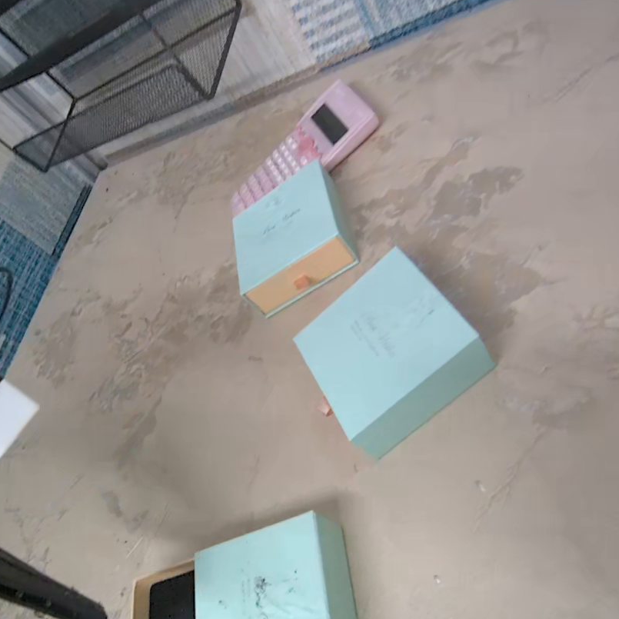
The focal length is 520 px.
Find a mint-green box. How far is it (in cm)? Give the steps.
Pixel: (390, 347)
Edge pixels: (331, 407), (449, 303)
Apparent size = √((449 − 331)² + (407 − 303)²) = 157 px
Actual size ≈ 9.1 cm
Distance from the camera = focal length × actual size ÷ apparent size = 520 × 9.1 ÷ 157 = 30.1 cm
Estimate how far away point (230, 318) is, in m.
0.48
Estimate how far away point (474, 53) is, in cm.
43.7
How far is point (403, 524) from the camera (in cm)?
30.7
